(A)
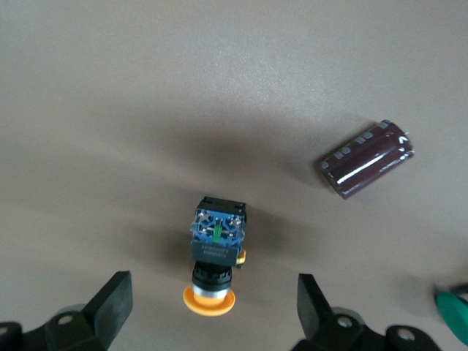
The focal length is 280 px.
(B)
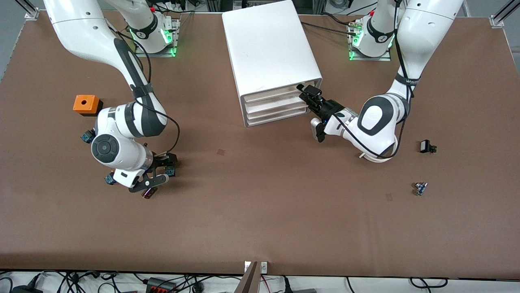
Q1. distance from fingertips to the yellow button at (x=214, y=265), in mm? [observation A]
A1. The fingertips are 35 mm from the yellow button at (x=214, y=265).

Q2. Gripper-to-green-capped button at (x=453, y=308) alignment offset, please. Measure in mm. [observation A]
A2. Go 170 mm right and 42 mm down.

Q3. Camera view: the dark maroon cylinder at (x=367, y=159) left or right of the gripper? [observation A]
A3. Right!

